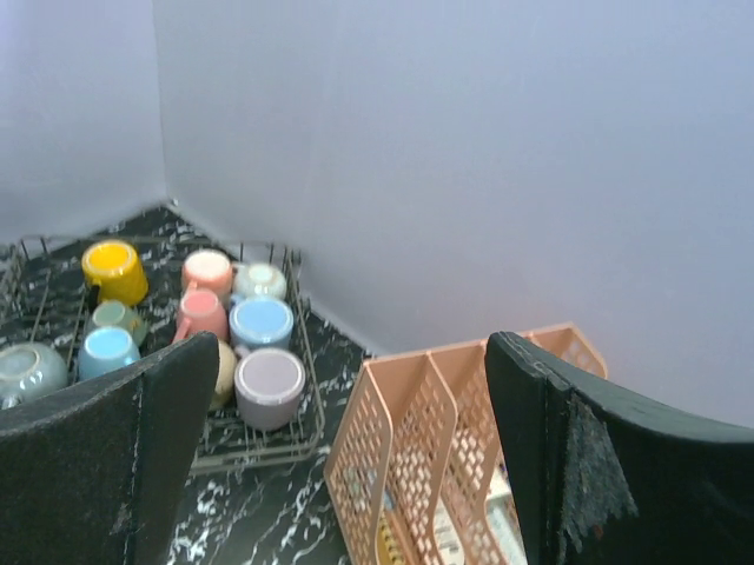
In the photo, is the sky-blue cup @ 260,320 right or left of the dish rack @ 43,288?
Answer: right
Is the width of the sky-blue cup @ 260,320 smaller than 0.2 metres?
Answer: Yes
